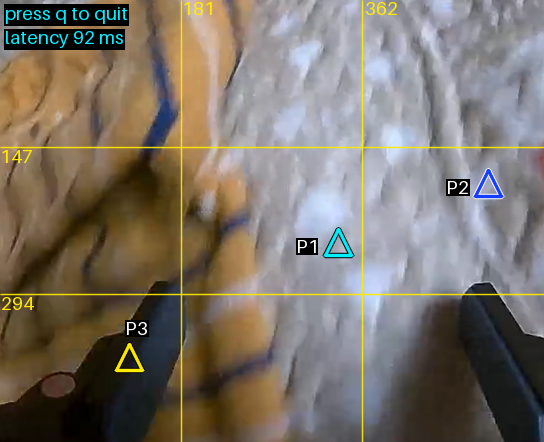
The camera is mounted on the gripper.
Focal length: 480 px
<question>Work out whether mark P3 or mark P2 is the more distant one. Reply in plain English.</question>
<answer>Mark P2, by depth.</answer>
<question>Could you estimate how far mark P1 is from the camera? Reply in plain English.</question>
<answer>0.141 m, roughly.</answer>
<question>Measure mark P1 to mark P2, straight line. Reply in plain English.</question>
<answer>~0.047 m</answer>
